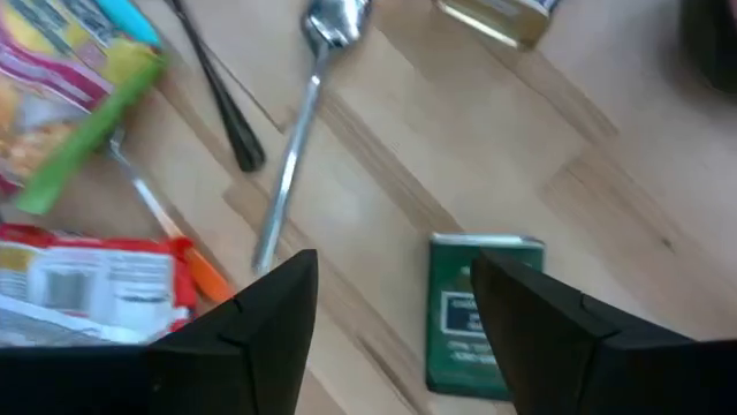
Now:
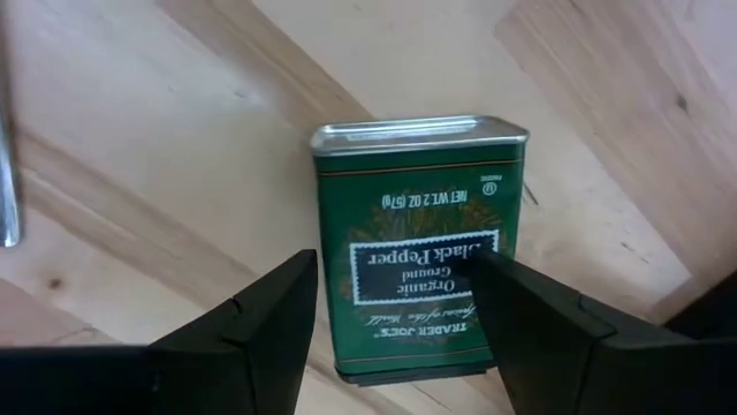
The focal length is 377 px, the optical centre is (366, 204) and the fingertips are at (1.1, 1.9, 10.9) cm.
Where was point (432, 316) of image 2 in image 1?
[488, 348]
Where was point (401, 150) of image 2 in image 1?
[477, 245]
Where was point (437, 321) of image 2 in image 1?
[491, 352]
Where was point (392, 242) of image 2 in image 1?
[466, 293]
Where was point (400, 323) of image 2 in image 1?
[467, 350]
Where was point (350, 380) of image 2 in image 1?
[432, 389]
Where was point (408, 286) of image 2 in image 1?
[473, 323]
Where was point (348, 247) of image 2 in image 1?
[441, 293]
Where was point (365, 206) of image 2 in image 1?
[454, 271]
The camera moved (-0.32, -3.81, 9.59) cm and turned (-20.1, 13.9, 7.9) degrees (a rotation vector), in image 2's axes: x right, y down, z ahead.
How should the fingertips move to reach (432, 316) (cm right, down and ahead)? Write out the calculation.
Match in image 1: (488, 348)
Lens distortion: small
Without the rotation = (488, 348) rotated by (20.1, -13.9, -7.9) degrees = (396, 196)
Shift in y = 196 − 316 = -120 px
Pixels from centre = 196 − 204 = -8 px
Depth = (focal length × move down − pixels from centre × move ahead) ÷ shift = (377 × (-3.81) − (-8) × 9.59) ÷ (-120) = (-1436.37 − (-76.72)) ÷ (-120) = -1359.65 ÷ (-120) = 11.3 cm
Right of the camera = (x − centre x) × depth ÷ focal length = (432 − 366) × 11.3 ÷ 377 = 2.0 cm
Down from the camera = (y − centre y) × depth ÷ focal length = (316 − 204) × 11.3 ÷ 377 = 3.4 cm
From the fingertips = (right, down, depth) − fingertips = (2.0, 3.4, 11.3) − (1.1, 1.9, 10.9) = (0.9, 1.5, 0.4) cm
Would closing now pinch that exact spot? maybe
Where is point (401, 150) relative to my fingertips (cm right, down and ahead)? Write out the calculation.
Match in image 1: (477, 245)
Lens distortion: small
Without the rotation = (477, 245) rotated by (20.1, -13.9, -7.9) degrees = (379, 102)
Shift in y = 102 − 150 = -48 px
Pixels from centre = 102 − 204 = -102 px
Depth = (focal length × move down − pixels from centre × move ahead) ÷ shift = (377 × (-3.81) − (-102) × 9.59) ÷ (-48) = (-1436.37 − (-978.18)) ÷ (-48) = -458.19 ÷ (-48) = 9.5 cm
Right of the camera = (x − centre x) × depth ÷ focal length = (401 − 366) × 9.5 ÷ 377 = 0.9 cm
Down from the camera = (y − centre y) × depth ÷ focal length = (150 − 204) × 9.5 ÷ 377 = -1.4 cm
From the fingertips = (right, down, depth) − fingertips = (0.9, -1.4, 9.5) − (1.1, 1.9, 10.9) = (-0.2, -3.3, -1.4) cm
Would closing now pinch that exact spot? no
